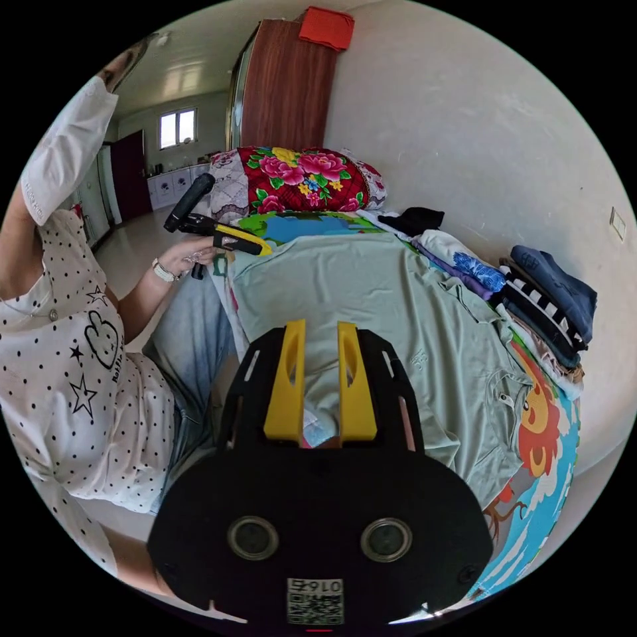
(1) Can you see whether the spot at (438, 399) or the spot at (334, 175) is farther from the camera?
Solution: Looks like the spot at (334, 175).
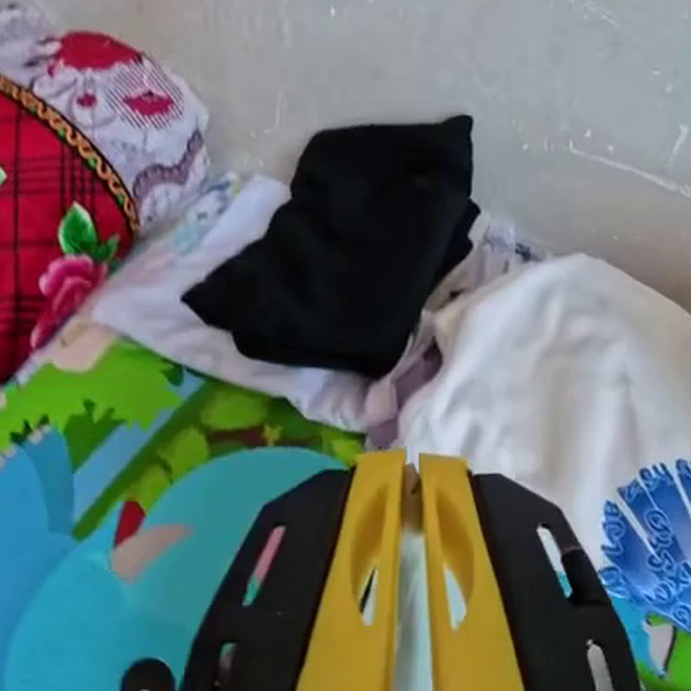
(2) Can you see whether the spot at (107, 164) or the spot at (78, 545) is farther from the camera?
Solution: Looks like the spot at (107, 164).
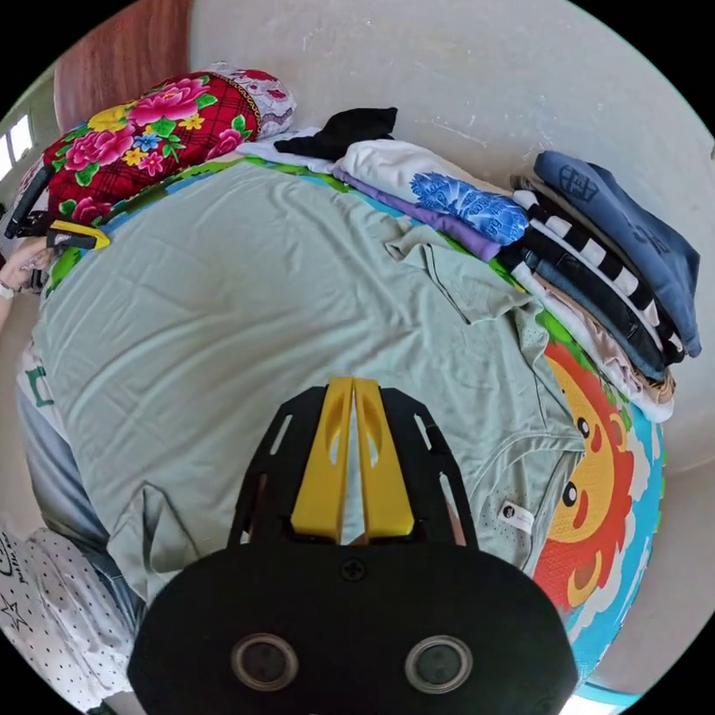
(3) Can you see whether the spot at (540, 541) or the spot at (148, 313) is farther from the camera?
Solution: Looks like the spot at (148, 313).
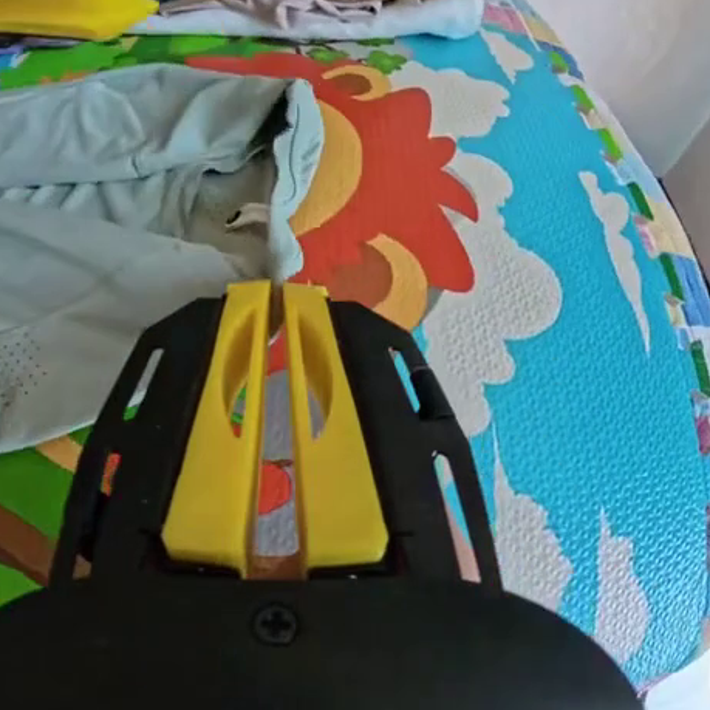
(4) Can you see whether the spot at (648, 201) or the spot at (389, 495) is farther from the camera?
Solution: Looks like the spot at (648, 201).
